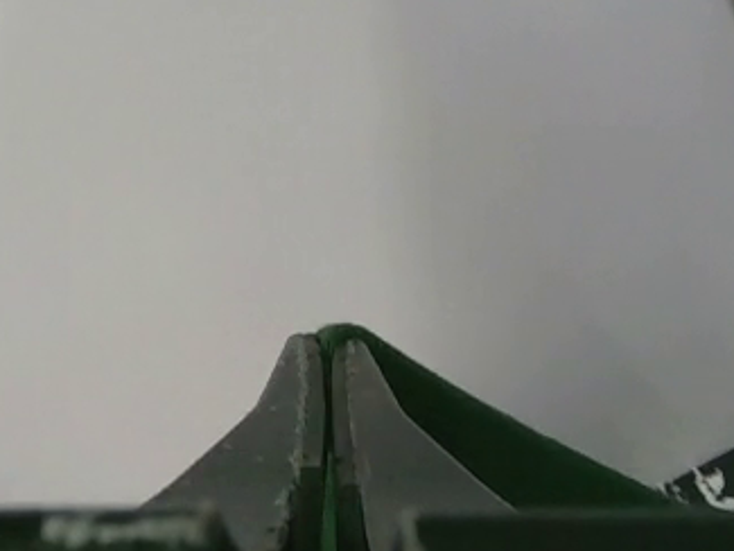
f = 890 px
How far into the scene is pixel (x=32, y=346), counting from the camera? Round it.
61 centimetres

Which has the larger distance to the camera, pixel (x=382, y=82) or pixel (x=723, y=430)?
Pixel (x=723, y=430)

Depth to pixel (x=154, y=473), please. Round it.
70 centimetres

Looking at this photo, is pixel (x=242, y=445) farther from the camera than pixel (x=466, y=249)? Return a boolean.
False

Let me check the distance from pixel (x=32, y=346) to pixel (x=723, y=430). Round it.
58 centimetres

